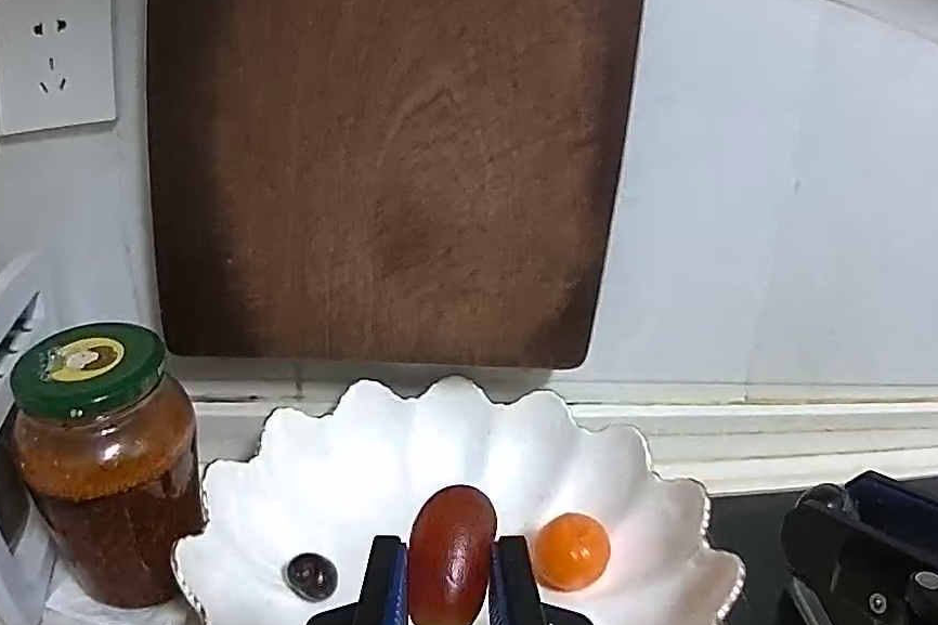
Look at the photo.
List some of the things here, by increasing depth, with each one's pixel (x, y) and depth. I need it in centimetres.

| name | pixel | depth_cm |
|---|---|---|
| glass jar | [104, 440] | 28.6 |
| dark blueberry | [312, 576] | 34.3 |
| orange cherry tomato | [572, 550] | 36.2 |

